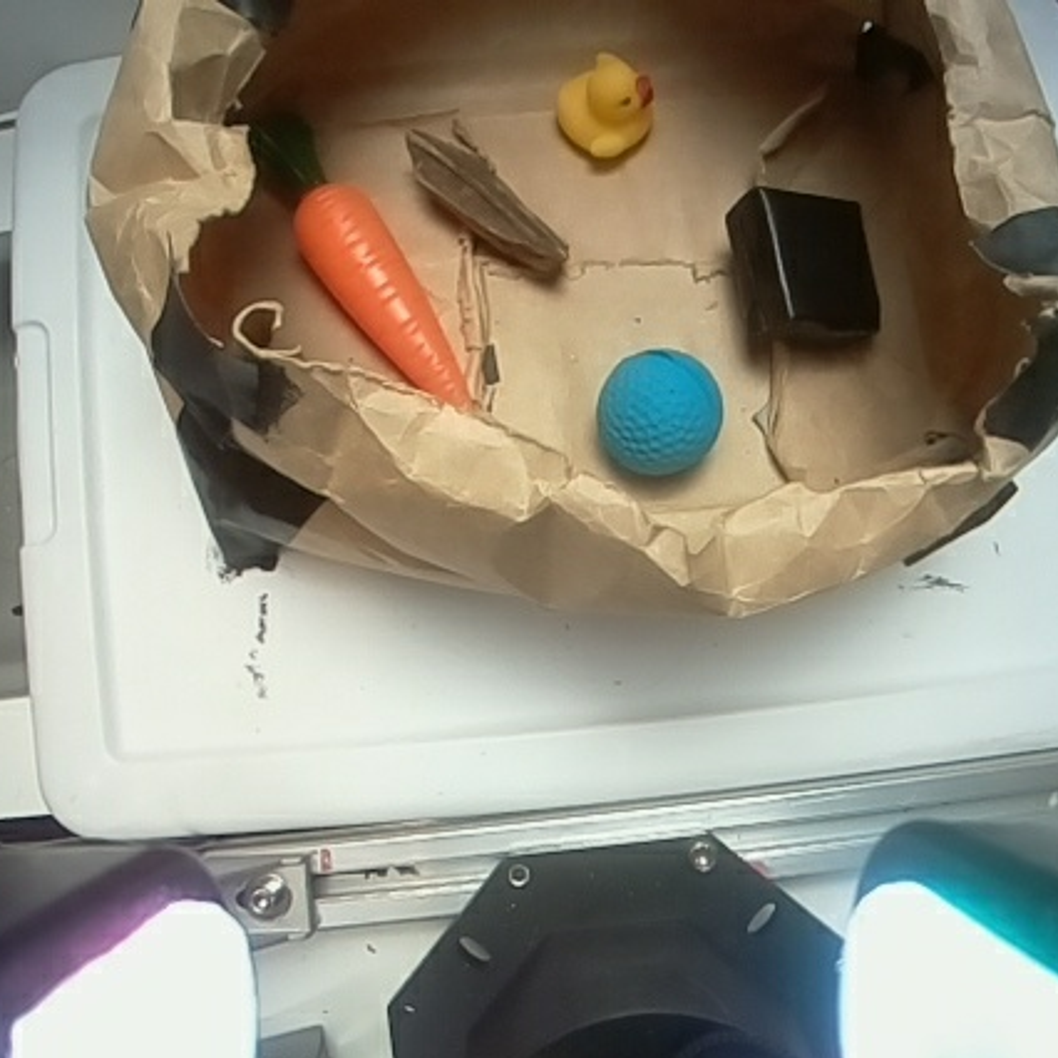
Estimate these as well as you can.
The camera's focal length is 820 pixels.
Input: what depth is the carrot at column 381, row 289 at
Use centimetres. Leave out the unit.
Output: 27.1
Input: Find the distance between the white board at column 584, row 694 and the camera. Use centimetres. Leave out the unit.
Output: 28.2
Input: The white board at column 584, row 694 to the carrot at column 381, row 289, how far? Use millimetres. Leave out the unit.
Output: 153
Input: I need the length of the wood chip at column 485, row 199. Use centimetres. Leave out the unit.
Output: 6.8
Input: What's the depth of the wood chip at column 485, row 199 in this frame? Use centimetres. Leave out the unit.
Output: 27.8
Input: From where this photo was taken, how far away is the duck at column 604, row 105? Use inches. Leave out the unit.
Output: 10.9
